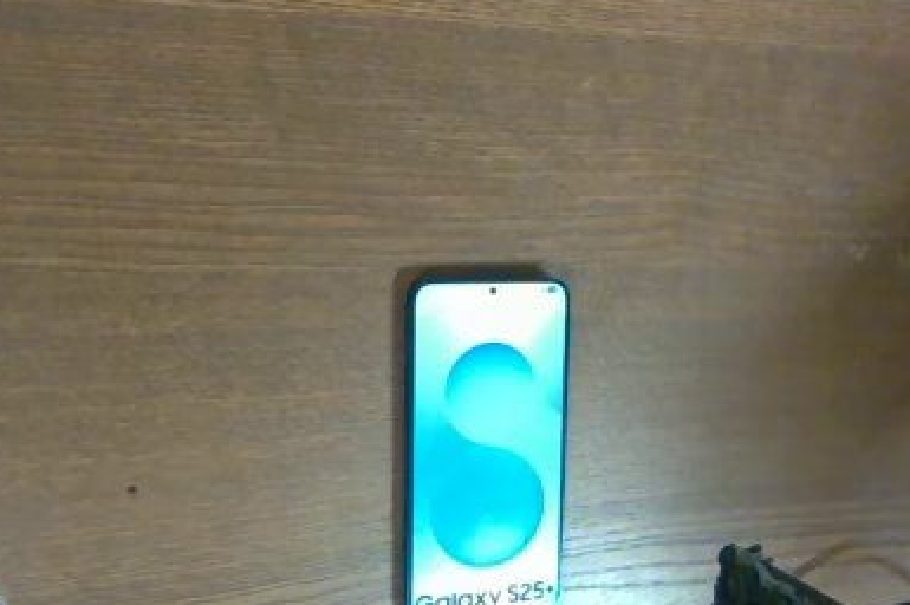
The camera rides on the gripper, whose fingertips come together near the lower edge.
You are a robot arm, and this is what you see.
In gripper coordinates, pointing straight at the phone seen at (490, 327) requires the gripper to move down.
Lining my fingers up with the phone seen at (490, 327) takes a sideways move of 0.056 m to the right.
